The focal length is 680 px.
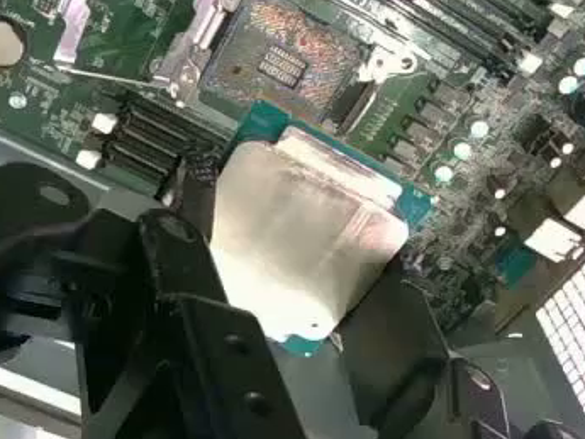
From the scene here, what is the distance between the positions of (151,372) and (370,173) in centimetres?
8.0

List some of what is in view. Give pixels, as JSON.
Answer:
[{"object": "cpu cover", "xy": [73, 4]}]

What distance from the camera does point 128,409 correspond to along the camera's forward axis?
89 millimetres

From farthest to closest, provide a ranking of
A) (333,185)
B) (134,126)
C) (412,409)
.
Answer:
(134,126) → (333,185) → (412,409)

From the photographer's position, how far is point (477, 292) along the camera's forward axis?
356 millimetres

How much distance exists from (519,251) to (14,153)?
253mm

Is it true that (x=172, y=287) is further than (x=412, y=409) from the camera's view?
No

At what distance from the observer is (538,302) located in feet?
1.104

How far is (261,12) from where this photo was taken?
289mm

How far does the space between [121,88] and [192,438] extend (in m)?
0.257

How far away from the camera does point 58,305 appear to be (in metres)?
0.101

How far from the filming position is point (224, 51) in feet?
0.973

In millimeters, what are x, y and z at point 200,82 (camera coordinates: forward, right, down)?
(303, -41, -61)

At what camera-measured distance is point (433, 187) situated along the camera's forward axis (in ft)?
1.107

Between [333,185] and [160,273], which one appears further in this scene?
[333,185]

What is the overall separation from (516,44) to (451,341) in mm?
169

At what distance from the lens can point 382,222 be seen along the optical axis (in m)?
0.145

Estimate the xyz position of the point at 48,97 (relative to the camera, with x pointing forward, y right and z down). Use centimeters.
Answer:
(30.9, -11.3, -5.6)
